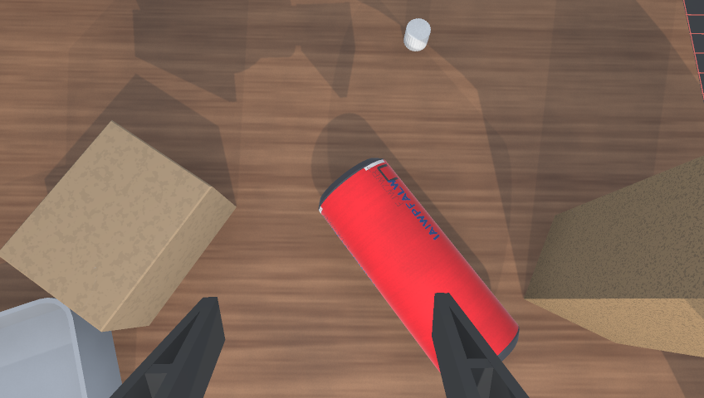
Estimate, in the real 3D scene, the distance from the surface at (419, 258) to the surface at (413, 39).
0.169 m
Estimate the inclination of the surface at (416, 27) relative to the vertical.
90°
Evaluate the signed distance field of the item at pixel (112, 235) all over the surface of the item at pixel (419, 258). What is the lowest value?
0.059 m
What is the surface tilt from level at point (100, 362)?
90°
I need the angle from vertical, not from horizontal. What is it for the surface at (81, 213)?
90°
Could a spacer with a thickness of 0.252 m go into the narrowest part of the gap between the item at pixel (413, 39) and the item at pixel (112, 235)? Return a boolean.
false
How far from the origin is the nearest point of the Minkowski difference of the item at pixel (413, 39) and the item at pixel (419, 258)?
0.103 m
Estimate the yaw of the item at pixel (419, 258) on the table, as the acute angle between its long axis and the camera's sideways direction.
53°
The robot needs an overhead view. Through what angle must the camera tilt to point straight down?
14°
